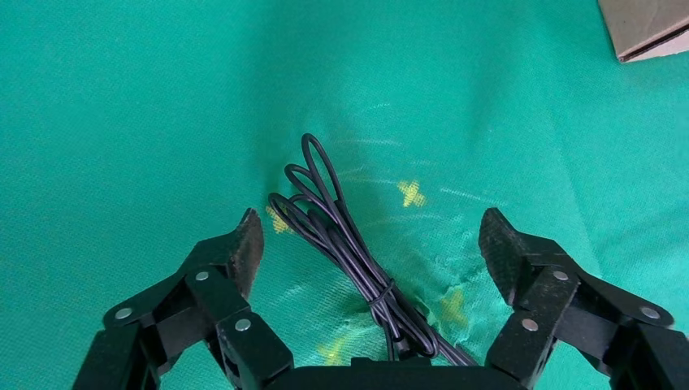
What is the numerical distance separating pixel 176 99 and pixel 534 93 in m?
0.185

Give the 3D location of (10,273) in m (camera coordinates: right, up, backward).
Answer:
(-0.138, -0.031, -0.144)

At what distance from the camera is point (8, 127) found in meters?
0.150

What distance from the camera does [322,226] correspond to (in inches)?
6.19

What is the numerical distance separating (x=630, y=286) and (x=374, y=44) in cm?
19.0

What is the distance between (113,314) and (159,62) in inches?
4.75

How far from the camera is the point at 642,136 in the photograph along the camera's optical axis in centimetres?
20.6

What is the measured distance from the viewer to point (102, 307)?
0.148 m

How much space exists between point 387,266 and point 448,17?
0.136 metres

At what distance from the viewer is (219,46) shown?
16.7cm

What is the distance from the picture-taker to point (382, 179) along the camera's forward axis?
0.170 meters

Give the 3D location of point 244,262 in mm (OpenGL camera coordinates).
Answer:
(-35, -22, -121)

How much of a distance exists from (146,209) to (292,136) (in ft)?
0.237

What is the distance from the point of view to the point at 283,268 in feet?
0.530

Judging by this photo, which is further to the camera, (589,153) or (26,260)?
(589,153)

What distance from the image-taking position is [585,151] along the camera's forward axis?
0.197m

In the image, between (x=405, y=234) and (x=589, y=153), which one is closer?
(x=405, y=234)

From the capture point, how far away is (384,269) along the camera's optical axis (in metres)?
0.164

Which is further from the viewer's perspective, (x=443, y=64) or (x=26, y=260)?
(x=443, y=64)

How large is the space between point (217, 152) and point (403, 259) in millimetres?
100

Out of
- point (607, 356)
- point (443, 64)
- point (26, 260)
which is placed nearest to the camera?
point (607, 356)

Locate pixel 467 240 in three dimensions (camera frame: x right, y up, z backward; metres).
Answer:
(0.059, -0.021, -0.174)

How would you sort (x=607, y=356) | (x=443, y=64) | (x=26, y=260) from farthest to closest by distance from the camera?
(x=443, y=64)
(x=26, y=260)
(x=607, y=356)
